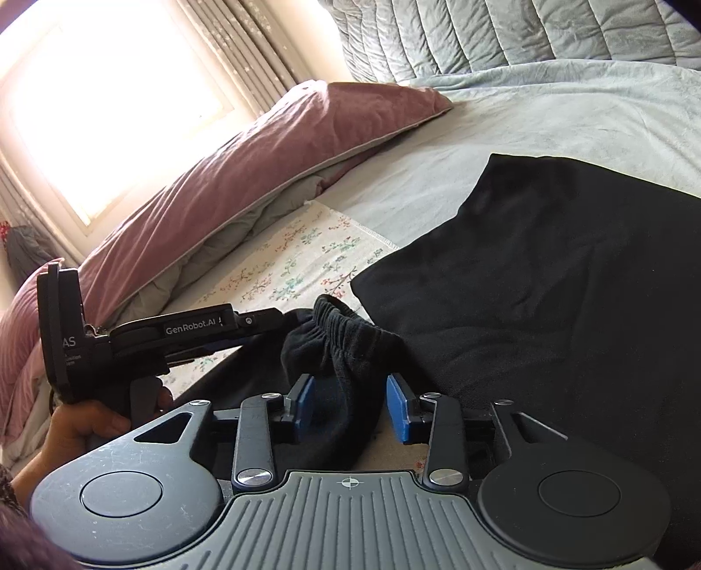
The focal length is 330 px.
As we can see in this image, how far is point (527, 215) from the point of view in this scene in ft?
0.760

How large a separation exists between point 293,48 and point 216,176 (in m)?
1.974

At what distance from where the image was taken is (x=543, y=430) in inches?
2.80

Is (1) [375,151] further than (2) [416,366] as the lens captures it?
Yes

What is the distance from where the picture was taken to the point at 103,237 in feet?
6.434

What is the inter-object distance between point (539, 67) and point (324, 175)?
0.515 metres

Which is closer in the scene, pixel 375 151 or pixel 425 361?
pixel 425 361

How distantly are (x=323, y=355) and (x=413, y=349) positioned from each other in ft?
0.235

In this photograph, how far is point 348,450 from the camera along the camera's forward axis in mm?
173

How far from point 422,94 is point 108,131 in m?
2.378

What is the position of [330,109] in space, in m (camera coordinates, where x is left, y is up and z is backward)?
(0.044, 0.396, -0.589)

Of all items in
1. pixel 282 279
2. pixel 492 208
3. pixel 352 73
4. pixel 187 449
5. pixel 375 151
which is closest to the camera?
pixel 187 449

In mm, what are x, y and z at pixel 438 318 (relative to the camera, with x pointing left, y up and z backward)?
(-50, -9, -184)

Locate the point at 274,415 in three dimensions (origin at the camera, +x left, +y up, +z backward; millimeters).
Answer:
(23, -33, -92)

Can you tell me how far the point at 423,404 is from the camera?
9.8 centimetres

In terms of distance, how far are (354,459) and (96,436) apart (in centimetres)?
17.5

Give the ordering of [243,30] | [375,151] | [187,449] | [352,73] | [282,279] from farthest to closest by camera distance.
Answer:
[243,30]
[352,73]
[375,151]
[282,279]
[187,449]

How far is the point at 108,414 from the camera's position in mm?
161

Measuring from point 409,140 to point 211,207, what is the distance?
39.8cm

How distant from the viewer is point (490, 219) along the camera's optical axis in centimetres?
25.0

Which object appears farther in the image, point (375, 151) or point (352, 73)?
point (352, 73)

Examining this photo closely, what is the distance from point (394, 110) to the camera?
60.7cm

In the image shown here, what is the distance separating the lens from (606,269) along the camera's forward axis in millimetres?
155
